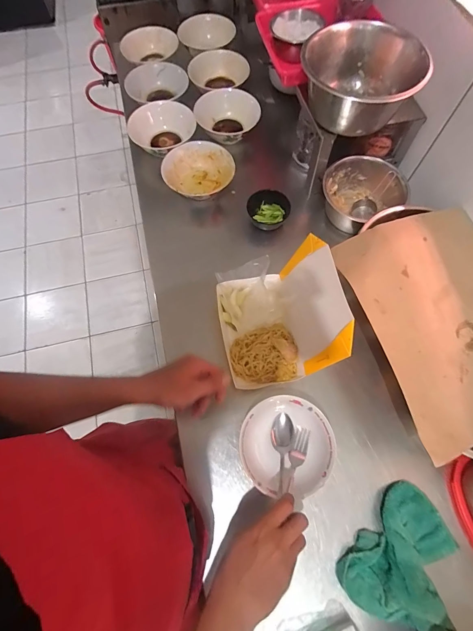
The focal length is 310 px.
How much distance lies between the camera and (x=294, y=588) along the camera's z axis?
45.5cm

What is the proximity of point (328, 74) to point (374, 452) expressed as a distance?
0.702 meters

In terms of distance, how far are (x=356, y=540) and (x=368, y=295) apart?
14.70 inches

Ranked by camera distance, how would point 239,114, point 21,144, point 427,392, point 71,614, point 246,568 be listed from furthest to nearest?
point 21,144
point 239,114
point 427,392
point 246,568
point 71,614

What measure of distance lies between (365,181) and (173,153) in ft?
1.441

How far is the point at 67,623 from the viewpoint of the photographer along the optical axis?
0.539 feet

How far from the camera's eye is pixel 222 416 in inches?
22.51

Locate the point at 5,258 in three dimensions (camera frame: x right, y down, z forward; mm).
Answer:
(-1275, -312, 1707)

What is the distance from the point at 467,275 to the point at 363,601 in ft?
1.687

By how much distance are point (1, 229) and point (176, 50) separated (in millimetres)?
1536

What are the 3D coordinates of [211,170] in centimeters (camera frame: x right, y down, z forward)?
(-5.9, -34.4, 73.4)

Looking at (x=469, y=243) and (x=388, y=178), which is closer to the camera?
(x=469, y=243)

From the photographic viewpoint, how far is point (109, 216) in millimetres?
1786

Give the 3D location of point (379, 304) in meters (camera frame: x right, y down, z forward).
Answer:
(0.224, -0.017, 0.484)

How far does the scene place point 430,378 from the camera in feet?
1.503

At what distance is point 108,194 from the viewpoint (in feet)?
6.016

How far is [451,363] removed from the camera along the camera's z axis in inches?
18.80

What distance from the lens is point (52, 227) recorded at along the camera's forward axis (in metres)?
1.784

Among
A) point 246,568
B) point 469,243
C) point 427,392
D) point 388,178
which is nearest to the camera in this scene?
point 246,568

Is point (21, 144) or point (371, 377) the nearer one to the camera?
point (371, 377)

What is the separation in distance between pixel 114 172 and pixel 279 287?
69.77 inches

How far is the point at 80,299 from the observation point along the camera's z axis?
1.574 metres

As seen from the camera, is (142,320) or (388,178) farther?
(142,320)
